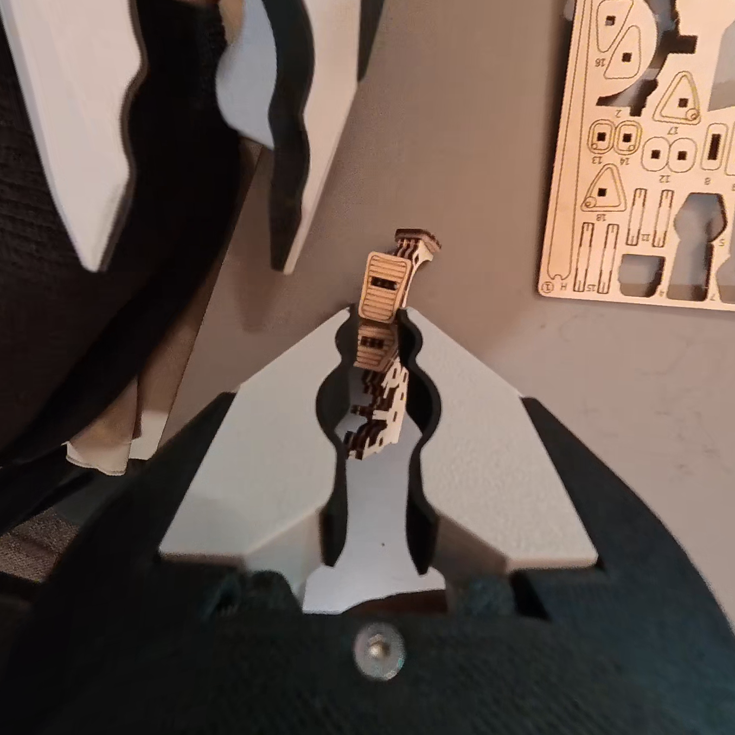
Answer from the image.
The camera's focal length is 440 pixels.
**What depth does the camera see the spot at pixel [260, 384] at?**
approximately 98 millimetres

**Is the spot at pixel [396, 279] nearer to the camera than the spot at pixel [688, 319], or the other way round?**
the spot at pixel [396, 279]

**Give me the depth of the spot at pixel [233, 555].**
approximately 66 millimetres

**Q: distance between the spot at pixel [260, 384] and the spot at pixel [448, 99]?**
approximately 148 millimetres

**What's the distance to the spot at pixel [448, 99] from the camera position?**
approximately 173 millimetres

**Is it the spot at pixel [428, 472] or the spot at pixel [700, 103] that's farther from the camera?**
the spot at pixel [700, 103]

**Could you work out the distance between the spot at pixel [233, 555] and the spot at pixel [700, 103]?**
approximately 213 millimetres

